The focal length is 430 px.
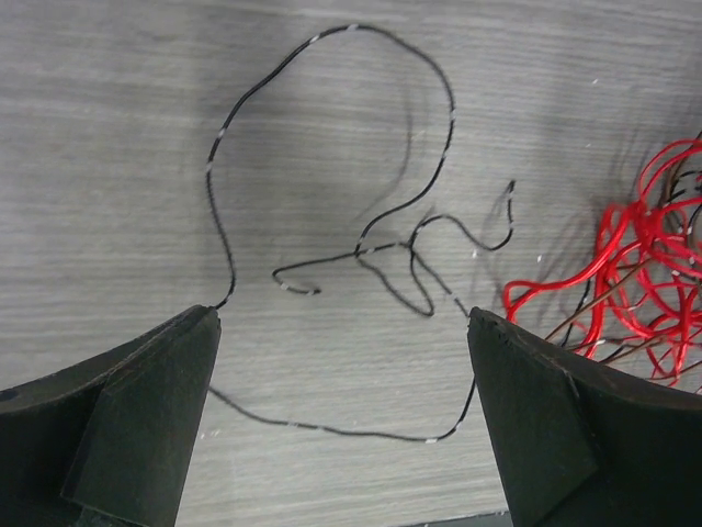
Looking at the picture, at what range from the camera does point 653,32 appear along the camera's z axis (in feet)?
0.567

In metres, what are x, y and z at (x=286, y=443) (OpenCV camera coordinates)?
(-0.032, 0.087, 0.211)

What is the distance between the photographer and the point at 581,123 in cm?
18.1

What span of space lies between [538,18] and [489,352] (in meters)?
0.127

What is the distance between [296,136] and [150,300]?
86 millimetres

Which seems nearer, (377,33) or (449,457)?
(377,33)

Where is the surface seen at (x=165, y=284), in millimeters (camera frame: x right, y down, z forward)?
(-73, 7, 168)

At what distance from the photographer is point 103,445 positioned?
0.080m

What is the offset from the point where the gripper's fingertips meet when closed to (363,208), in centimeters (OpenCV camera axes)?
(0.8, -4.2, 2.5)

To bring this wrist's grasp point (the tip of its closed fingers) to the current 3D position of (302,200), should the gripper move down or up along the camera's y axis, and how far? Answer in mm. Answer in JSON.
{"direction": "up", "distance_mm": 44}

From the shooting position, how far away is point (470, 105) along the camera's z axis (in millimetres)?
168

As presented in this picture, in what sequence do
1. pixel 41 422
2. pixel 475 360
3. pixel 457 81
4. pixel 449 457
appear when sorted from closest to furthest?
pixel 41 422, pixel 475 360, pixel 457 81, pixel 449 457

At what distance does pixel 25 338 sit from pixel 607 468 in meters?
0.192

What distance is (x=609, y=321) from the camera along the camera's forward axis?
0.227 meters

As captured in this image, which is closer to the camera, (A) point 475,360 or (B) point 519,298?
(A) point 475,360

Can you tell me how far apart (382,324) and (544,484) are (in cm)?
11.0

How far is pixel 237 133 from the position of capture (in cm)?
15.3

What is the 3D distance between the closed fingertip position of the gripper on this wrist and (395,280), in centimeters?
4.8

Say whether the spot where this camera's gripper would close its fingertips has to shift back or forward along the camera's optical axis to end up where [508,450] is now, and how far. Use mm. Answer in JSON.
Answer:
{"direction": "back", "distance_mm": 37}

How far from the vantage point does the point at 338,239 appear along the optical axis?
0.580 ft

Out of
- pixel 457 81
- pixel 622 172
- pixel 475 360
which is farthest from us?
pixel 622 172

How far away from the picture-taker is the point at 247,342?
18.5cm

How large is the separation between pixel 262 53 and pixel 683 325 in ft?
0.718

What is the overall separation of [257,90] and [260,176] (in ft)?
0.098

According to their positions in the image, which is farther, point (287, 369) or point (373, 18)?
point (287, 369)

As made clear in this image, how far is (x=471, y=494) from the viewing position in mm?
257

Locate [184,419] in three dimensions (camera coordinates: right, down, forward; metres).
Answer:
(-0.046, 0.043, 0.119)
